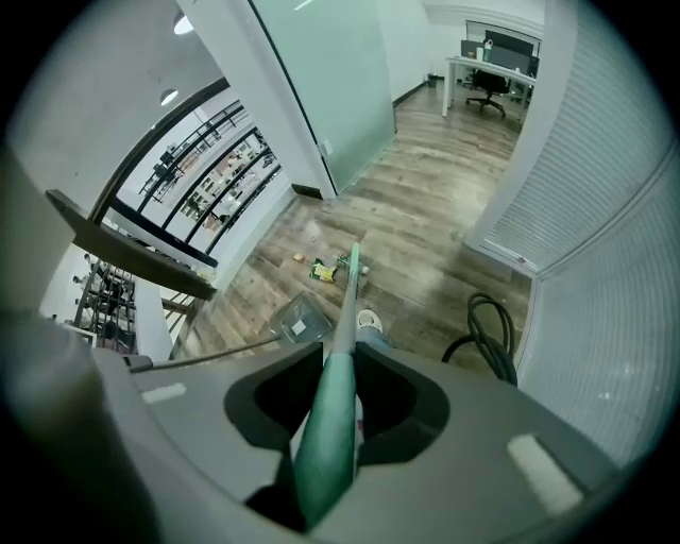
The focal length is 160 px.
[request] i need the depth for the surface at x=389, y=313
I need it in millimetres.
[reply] Approximately 776 millimetres.
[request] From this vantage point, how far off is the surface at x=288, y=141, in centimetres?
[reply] Approximately 84 centimetres.
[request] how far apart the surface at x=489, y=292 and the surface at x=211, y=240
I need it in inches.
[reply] Approximately 73 inches.
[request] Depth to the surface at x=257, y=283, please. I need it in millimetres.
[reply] Approximately 1078 millimetres.
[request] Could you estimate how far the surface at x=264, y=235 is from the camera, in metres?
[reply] Approximately 1.26 metres.
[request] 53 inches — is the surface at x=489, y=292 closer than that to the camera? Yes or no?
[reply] Yes.
